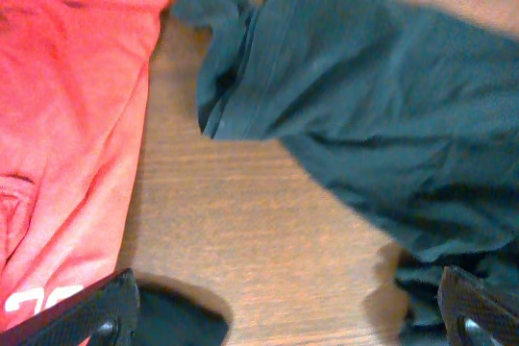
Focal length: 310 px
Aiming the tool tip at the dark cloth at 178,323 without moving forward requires 9.5 cm left and 15.7 cm down.
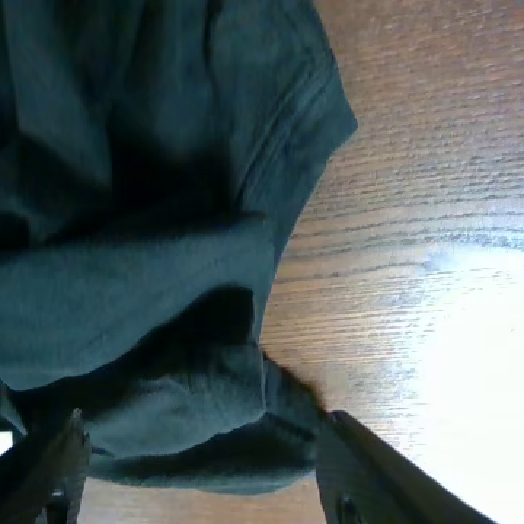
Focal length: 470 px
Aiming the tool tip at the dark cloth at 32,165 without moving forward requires 5.5 cm left and 3.5 cm up.
